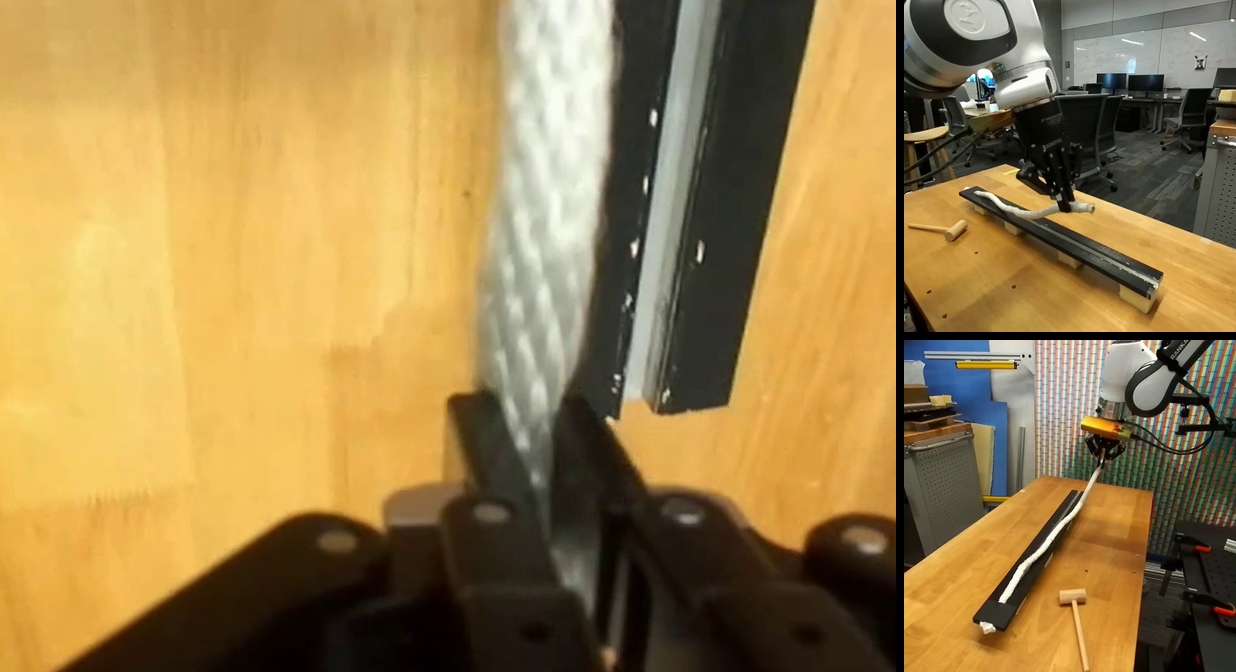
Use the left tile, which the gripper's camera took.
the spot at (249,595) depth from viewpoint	0.107 meters
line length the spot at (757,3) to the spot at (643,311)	0.102 meters
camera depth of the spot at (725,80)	0.322 meters
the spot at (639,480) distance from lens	0.141 meters
